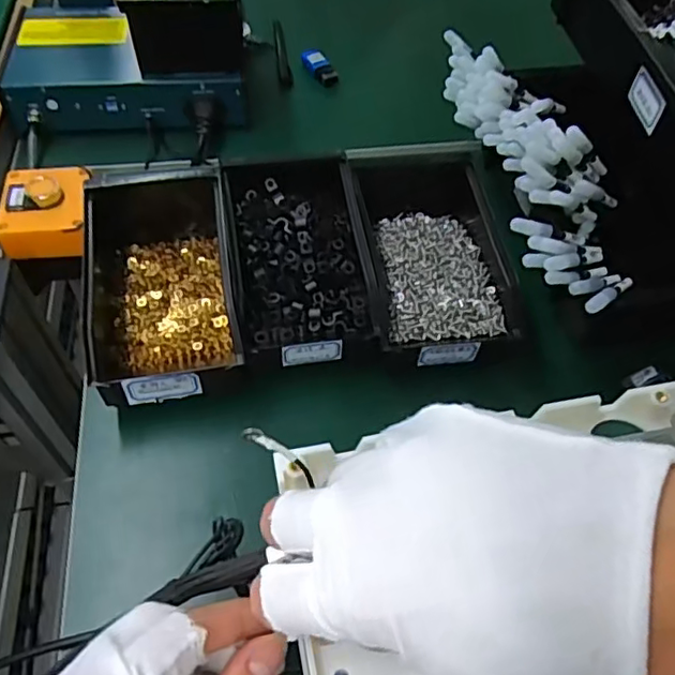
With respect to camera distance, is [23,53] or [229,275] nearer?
[229,275]

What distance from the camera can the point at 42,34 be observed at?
63.6cm

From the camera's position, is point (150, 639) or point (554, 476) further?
point (150, 639)

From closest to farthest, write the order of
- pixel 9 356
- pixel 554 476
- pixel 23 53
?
1. pixel 554 476
2. pixel 9 356
3. pixel 23 53

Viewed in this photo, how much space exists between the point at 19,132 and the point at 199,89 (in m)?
0.179

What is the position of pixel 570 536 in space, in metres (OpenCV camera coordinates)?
(0.062, 0.053, 0.167)

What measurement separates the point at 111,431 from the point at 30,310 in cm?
14.9

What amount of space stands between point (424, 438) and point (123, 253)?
1.309 feet

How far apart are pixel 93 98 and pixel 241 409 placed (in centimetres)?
36.8

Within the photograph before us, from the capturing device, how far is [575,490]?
0.174m

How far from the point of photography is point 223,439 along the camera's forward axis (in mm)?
446

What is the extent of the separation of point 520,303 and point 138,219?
0.327 metres

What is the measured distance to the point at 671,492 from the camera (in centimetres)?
16.6

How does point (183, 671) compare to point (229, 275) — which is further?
point (229, 275)

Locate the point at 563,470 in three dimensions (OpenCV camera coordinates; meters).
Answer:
(0.064, 0.038, 0.179)

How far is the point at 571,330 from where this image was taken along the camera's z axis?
50.4 centimetres

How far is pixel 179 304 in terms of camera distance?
0.495 m

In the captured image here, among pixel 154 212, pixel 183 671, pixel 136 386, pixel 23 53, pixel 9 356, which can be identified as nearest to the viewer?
pixel 183 671

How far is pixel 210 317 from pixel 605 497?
1.208ft

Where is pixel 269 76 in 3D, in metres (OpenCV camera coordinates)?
(-0.078, -0.298, 0.715)

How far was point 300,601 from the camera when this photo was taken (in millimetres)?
190

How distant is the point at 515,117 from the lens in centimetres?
47.5

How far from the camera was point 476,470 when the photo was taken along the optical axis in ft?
0.605
